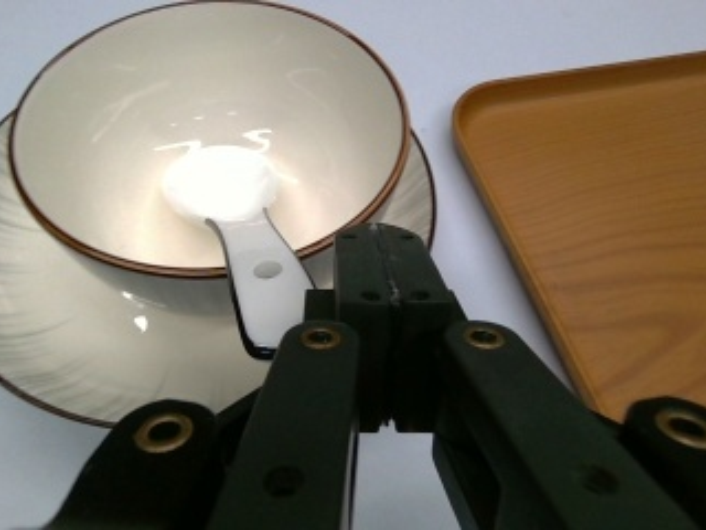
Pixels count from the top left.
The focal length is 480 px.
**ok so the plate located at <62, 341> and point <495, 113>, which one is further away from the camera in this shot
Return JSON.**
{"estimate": "point <495, 113>"}

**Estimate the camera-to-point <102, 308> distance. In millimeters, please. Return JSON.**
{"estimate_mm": 174}

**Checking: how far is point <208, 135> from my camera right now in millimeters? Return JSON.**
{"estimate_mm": 184}

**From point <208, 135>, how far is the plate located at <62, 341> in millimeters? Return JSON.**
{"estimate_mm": 91}

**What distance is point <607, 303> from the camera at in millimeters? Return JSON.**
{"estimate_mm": 192}

